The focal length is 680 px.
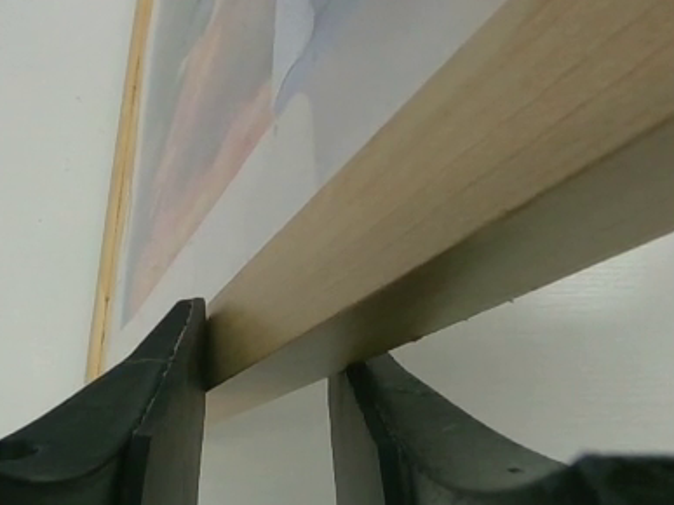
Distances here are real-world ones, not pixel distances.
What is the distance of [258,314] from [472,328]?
25.3cm

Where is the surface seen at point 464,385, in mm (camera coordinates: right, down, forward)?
(61, 65, 342)

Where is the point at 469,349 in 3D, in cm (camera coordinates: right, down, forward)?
(6.5, 4.8, 34.8)

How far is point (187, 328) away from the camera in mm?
123

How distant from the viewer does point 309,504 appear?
7.4cm

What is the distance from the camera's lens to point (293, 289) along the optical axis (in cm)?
10.0

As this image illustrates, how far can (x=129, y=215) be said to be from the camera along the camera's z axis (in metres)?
0.424

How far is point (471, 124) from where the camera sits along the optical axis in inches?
2.51

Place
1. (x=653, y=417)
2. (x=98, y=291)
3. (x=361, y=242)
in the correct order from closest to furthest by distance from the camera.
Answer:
1. (x=361, y=242)
2. (x=653, y=417)
3. (x=98, y=291)

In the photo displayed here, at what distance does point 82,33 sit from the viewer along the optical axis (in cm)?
49.6

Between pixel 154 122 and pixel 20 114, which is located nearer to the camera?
pixel 154 122

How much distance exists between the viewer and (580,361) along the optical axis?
1.101 ft

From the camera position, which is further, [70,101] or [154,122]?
[70,101]

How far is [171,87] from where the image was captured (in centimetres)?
41.3

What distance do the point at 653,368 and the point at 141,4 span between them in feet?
1.295

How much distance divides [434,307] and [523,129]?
29 millimetres

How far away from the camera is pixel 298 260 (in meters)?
0.099

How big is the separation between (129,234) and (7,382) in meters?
0.118

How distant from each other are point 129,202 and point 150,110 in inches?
2.44

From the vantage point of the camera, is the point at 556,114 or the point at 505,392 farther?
the point at 505,392

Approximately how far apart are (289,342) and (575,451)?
0.863ft

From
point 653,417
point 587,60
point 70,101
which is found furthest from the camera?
point 70,101

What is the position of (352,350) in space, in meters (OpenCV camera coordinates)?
(0.002, 0.014, 0.100)
